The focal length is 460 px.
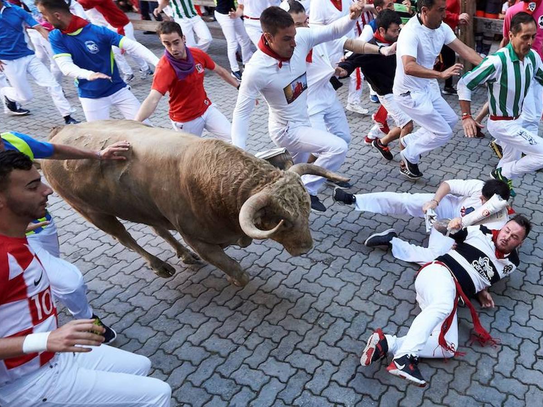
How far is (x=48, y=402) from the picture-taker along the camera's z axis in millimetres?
2438

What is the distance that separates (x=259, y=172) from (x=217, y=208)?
18.5 inches

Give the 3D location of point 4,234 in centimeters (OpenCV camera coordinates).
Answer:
(-140, 16, 241)

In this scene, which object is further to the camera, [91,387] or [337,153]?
[337,153]

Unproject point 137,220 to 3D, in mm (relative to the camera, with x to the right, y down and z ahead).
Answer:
(-1343, 175, 4588)

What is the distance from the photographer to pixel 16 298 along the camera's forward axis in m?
2.33

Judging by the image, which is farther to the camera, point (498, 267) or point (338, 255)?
point (338, 255)

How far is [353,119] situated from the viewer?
8.43m

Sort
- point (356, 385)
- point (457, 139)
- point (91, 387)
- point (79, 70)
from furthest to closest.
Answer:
point (457, 139)
point (79, 70)
point (356, 385)
point (91, 387)

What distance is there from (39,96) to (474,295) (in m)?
10.4

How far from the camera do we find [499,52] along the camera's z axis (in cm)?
540

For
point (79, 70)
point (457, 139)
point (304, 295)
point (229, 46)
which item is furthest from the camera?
point (229, 46)

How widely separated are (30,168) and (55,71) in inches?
330

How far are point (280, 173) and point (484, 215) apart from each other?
7.31 ft

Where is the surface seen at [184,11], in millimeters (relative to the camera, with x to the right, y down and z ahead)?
(-1923, -4254, 10099)

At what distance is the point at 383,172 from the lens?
661cm

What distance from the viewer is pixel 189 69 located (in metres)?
5.51

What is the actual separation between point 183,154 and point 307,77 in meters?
2.71

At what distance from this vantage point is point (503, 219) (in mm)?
4432

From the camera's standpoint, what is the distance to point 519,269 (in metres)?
4.68

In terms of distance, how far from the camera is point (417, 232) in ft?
17.6

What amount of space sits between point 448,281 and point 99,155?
321 centimetres

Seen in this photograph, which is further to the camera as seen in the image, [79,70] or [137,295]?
[79,70]
